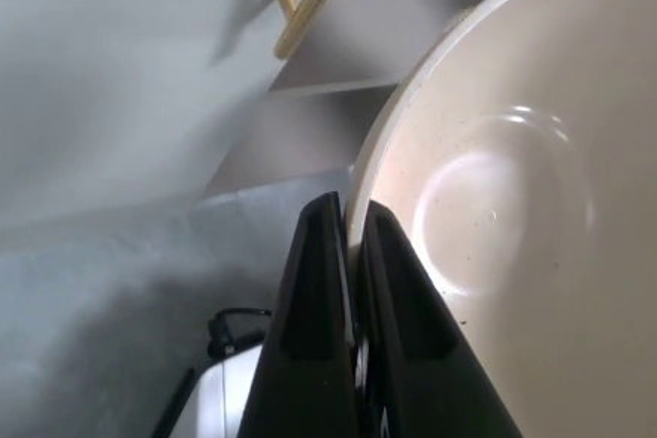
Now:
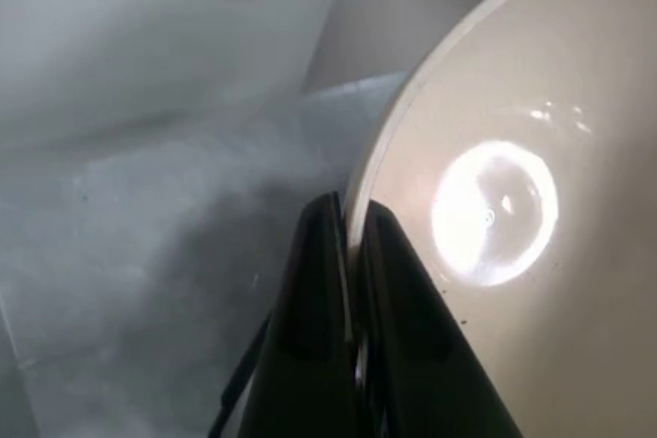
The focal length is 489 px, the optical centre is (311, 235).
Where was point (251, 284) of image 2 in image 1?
[146, 373]
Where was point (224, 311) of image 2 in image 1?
[120, 402]
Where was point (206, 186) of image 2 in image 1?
[103, 281]
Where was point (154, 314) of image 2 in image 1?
[46, 412]
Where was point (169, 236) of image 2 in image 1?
[65, 331]
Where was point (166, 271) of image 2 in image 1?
[60, 366]
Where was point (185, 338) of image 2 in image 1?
[79, 434]
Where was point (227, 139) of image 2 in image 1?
[124, 239]
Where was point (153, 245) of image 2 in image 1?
[47, 341]
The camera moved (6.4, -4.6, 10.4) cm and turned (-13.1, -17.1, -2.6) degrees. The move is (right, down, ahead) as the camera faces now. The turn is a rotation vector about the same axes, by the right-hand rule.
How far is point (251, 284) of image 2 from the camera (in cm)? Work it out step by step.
Match in image 1: (146, 373)
Lens distortion: small
With the camera's turn undone = (146, 373) rotated by (13.1, 17.1, 2.6) degrees = (298, 249)
Shift in x = 298 − 251 = 47 px
Pixels from centre = 298 − 311 = -13 px
Depth = (focal length × move right − pixels from centre × move ahead) ÷ shift = (489 × 6.4 − (-13) × 10.4) ÷ 47 = (3129.6 − (-135.2)) ÷ 47 = 3264.8 ÷ 47 = 69.5 cm
